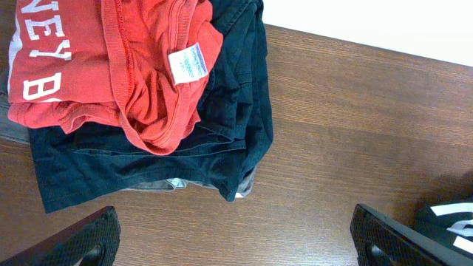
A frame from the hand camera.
how far forward along the approach axis is the dark cloth at 89,162 relative to the finger tips around 15.7cm
Lateral shift needed to align the end effector with the dark cloth at 89,162? left: 16.7cm
